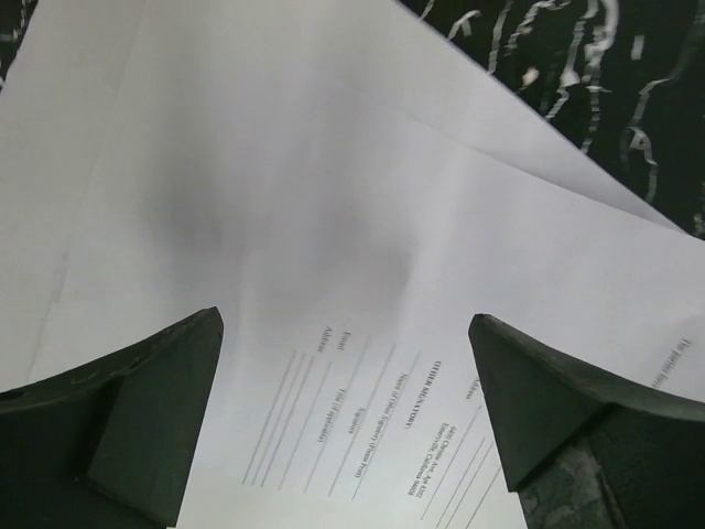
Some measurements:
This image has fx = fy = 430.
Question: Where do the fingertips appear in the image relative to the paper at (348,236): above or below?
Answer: Below.

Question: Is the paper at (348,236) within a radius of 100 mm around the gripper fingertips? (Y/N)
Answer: Y.

